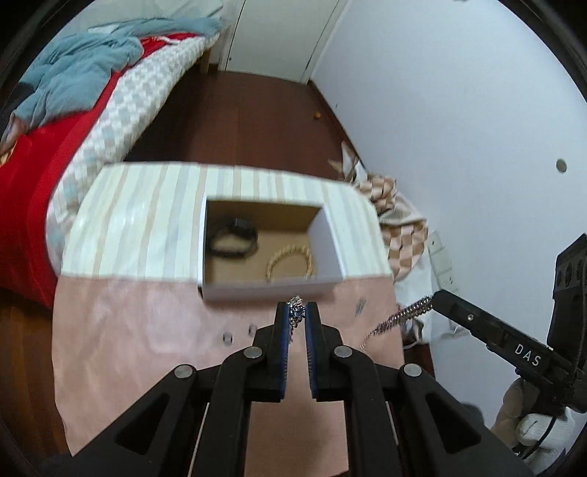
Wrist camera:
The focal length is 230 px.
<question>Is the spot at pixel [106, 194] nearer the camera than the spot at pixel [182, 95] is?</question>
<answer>Yes</answer>
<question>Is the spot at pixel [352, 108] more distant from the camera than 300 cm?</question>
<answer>No</answer>
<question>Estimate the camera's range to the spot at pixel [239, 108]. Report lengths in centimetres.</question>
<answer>128.4 cm</answer>
